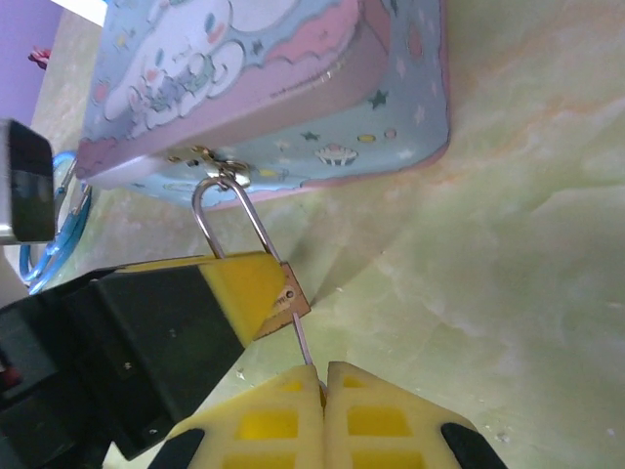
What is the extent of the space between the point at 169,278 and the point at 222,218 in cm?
10.5

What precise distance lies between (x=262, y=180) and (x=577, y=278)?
131 millimetres

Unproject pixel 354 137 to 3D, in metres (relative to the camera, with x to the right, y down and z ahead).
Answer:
(0.013, -0.034, 0.132)

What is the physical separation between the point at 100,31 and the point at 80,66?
0.05 metres

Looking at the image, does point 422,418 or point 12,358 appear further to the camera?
point 12,358

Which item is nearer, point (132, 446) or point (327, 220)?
point (132, 446)

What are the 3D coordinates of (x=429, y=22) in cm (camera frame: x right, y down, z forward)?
(4.2, -7.9, 14.1)

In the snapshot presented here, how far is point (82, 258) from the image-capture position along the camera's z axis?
349 millimetres

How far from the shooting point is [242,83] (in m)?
0.12

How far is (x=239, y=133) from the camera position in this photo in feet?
0.43

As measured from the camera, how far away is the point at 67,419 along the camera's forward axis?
0.357ft

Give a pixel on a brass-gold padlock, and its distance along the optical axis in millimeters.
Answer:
[290,298], 170 millimeters

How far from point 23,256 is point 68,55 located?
0.28m

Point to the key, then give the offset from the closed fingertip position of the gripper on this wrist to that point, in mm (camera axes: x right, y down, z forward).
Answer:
[304, 344], offset (-7, 13, 79)

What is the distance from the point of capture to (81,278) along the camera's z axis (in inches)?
6.10

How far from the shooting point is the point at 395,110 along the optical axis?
4.78 inches

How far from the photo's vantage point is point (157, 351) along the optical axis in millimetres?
130

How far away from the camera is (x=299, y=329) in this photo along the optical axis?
0.17 metres
